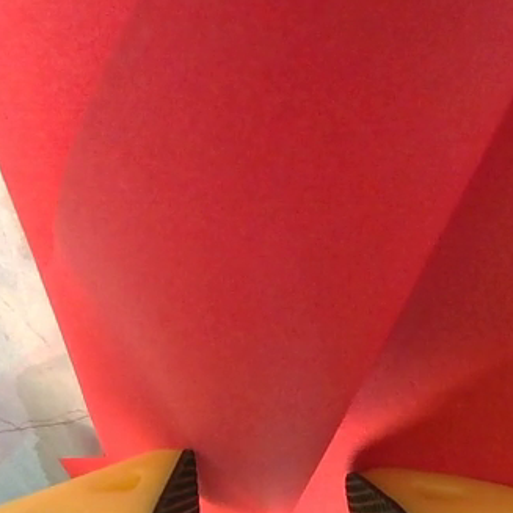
Q1. Please state the horizontal and vertical adjustment that aligns the gripper's axis with the paper at (284, 182). Answer in mm.
A1. left by 1 mm; up by 50 mm

